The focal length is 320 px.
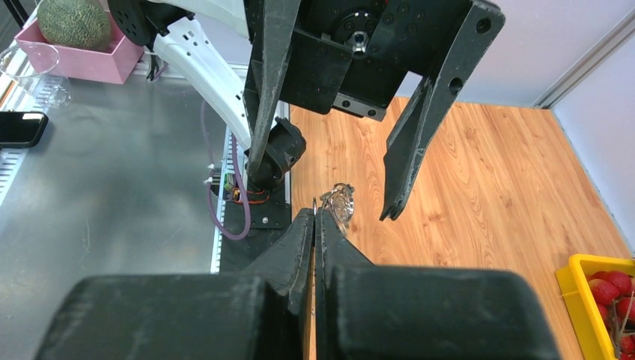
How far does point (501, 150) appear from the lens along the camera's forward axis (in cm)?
75.5

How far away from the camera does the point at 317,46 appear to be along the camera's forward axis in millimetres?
197

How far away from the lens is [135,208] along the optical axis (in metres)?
0.544

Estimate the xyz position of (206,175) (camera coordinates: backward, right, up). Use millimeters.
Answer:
(-596, -201, 6)

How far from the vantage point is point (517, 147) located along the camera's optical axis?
768 mm

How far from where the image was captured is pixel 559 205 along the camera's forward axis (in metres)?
0.696

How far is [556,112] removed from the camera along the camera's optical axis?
2.838 ft

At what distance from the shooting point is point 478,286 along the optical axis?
3.3 cm

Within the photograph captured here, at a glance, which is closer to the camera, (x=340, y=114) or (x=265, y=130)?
(x=265, y=130)

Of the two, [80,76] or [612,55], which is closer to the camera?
[80,76]

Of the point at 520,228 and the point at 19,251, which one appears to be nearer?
the point at 19,251

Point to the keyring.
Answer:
[342, 203]

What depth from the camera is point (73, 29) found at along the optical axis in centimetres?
59.8

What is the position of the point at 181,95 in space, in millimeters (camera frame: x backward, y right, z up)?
(-682, -283, 176)

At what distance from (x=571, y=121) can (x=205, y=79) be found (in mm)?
901

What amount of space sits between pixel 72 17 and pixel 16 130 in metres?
0.231

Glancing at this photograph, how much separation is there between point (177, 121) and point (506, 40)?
74.3 cm
